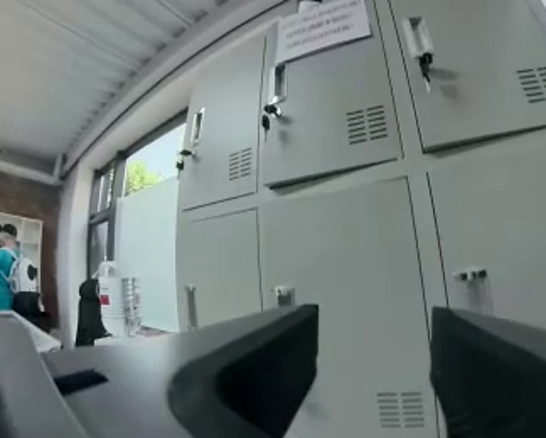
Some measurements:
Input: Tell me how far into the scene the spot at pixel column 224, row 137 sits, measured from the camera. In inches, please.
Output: About 24.1 in
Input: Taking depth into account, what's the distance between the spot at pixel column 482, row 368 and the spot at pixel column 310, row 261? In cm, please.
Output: About 36.6 cm
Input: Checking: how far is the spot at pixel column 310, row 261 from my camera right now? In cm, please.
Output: About 41.8 cm
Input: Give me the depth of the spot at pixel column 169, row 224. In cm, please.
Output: About 222.4 cm
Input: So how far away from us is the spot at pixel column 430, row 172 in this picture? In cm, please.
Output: About 30.8 cm
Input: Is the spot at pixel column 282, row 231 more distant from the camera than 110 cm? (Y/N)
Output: N
